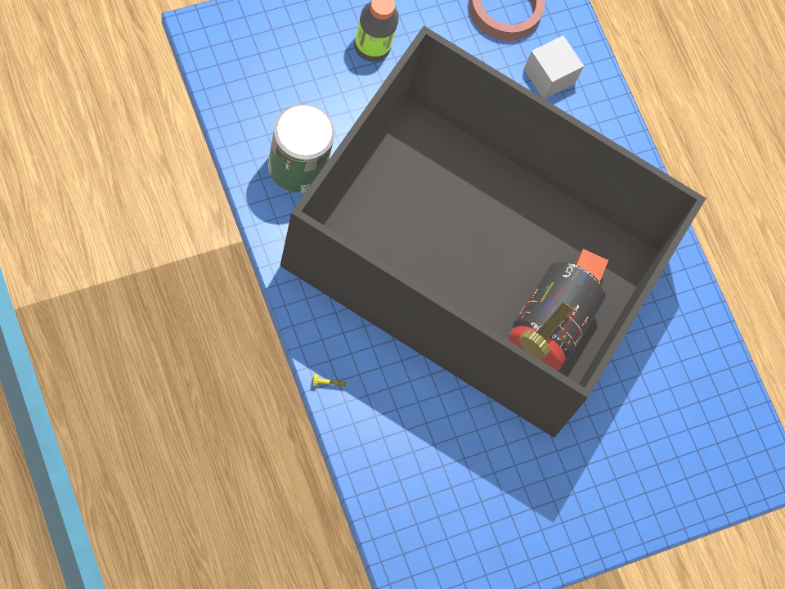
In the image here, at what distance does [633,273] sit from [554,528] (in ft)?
1.153

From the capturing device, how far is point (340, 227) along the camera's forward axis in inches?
86.23

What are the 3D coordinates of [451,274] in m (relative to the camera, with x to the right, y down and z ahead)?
(0.075, -0.025, 2.189)

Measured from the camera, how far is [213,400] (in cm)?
283.9

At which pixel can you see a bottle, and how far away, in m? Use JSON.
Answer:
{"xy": [376, 30], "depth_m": 2.208}

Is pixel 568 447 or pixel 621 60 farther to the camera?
pixel 621 60

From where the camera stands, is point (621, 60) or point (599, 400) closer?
point (599, 400)

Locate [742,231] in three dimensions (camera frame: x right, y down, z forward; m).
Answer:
(0.619, -0.111, 3.078)

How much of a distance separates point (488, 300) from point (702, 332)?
0.909 feet

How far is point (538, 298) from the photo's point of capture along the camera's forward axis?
83.53 inches

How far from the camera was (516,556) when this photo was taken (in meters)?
2.078

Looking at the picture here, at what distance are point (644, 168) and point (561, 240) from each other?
0.180 m

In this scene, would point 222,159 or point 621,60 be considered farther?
point 621,60

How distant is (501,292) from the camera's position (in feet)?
7.185

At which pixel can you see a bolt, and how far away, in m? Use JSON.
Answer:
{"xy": [326, 381], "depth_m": 2.111}

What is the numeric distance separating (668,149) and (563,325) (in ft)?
3.591

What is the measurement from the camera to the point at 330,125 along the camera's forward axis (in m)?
2.119

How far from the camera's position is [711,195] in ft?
10.154

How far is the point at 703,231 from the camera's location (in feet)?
10.066
